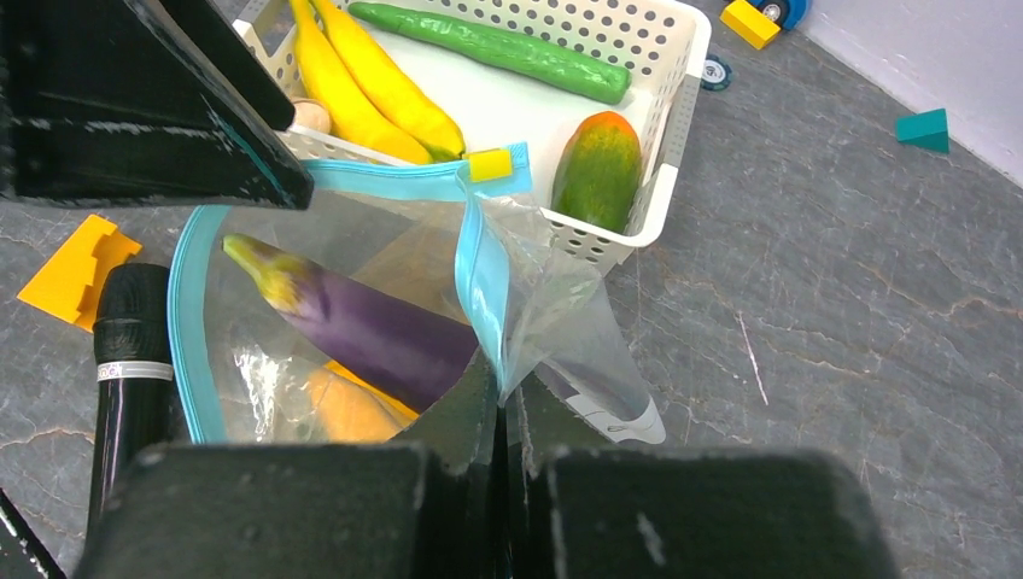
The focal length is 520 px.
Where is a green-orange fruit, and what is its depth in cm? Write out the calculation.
Pixel: (597, 169)
Edge pixels: (563, 154), (641, 181)
Size in pixels = sqrt((641 - 563)^2 + (181 - 154)^2) = 83 px
Actual size ≈ 5.6 cm
Distance from the camera = focal length * actual size / size in pixels = 520 * 5.6 / 83 = 35.1 cm
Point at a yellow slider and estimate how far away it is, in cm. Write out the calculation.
Pixel: (489, 163)
Edge pixels: (469, 168), (511, 160)
Size in pixels = sqrt((511 - 469)^2 + (168 - 160)^2) = 43 px
Actual size ≈ 1.4 cm
Distance from the camera = focal length * actual size / size in pixels = 520 * 1.4 / 43 = 16.9 cm
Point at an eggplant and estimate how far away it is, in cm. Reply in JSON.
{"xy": [362, 327], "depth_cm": 19.9}
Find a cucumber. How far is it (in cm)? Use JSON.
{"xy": [495, 48], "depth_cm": 41.9}
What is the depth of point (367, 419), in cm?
20.9
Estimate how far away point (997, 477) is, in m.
0.36
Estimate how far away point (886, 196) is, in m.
0.44
